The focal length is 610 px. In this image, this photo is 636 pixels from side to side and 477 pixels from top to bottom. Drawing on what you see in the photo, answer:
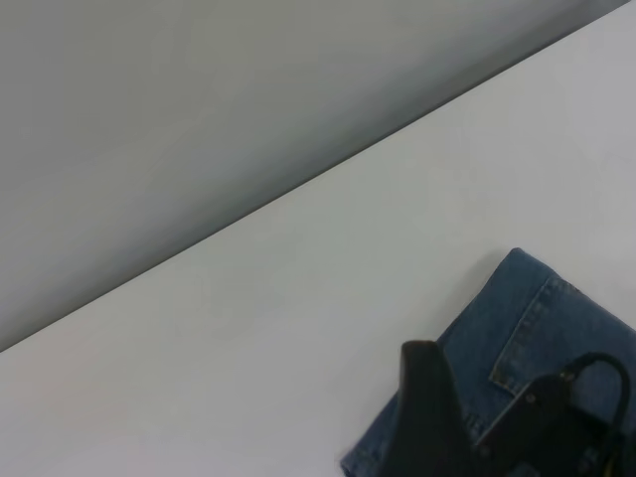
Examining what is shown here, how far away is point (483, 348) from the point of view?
402mm

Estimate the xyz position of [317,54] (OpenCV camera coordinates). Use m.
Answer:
(-0.005, -0.135, 0.430)

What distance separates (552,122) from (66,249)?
38.3 cm

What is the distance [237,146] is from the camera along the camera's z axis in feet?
1.518

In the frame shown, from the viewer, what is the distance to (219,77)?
39.5 centimetres

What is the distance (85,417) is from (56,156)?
0.181 metres

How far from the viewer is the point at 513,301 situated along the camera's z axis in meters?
0.414

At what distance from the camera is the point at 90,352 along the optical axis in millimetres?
448

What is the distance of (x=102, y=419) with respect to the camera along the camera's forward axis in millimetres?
422

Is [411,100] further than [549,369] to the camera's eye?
Yes

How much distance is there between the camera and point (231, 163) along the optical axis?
1.561 ft

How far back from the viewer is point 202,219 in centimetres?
51.4

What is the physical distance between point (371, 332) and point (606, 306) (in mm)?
155

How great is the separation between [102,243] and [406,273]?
23.2 centimetres

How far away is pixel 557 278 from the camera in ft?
1.359

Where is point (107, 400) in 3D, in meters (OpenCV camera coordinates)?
(-0.151, 0.109, 0.428)

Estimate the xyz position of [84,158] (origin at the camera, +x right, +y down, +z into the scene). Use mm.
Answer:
(-151, -55, 388)

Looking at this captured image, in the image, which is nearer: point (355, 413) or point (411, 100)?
point (355, 413)

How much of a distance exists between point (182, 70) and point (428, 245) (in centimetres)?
20.7

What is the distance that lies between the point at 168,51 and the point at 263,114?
106 millimetres
